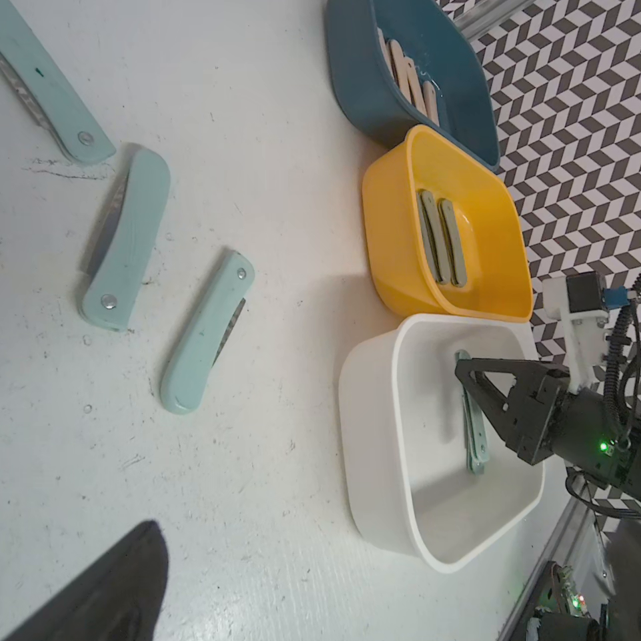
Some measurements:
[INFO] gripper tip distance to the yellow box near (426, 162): 0.420 meters.
